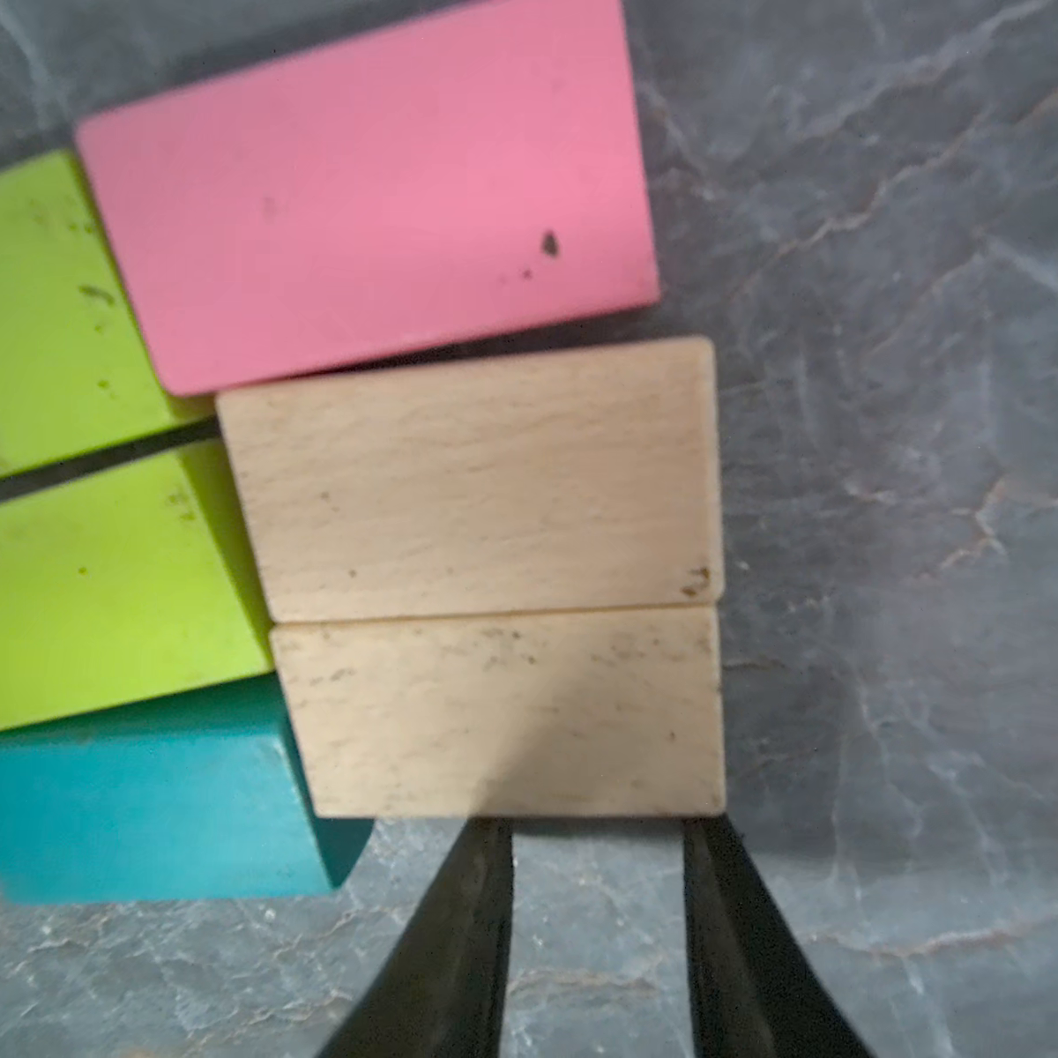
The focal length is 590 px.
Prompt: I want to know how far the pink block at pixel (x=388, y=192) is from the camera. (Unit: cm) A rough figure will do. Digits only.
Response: 6

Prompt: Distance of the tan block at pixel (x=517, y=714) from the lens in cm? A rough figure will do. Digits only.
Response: 8

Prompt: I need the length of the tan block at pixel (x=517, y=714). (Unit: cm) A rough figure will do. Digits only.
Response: 6

